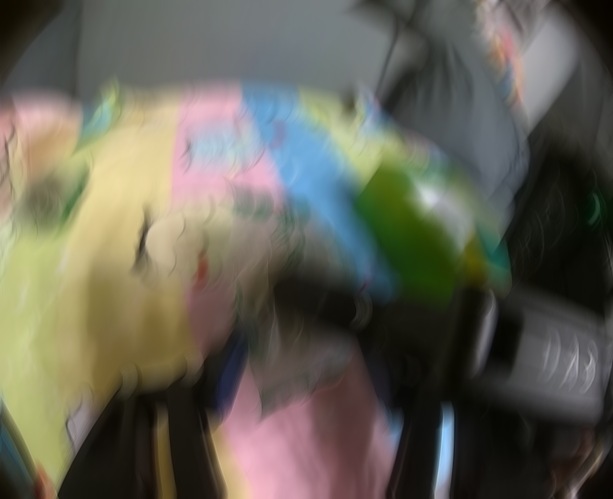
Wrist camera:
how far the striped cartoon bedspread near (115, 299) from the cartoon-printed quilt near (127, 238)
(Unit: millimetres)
About 58 millimetres.
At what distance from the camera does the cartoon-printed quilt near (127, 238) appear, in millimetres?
163 millimetres.
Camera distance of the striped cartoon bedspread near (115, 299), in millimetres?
Roughly 134 millimetres from the viewpoint.
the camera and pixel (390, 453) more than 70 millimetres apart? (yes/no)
yes
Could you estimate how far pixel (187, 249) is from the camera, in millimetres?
Somewhere near 178 millimetres.
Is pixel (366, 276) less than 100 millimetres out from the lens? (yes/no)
no
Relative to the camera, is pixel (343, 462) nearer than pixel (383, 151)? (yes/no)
yes
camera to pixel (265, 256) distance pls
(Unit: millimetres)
I'd estimate 99 millimetres.
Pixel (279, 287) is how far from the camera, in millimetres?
Roughly 85 millimetres from the viewpoint.
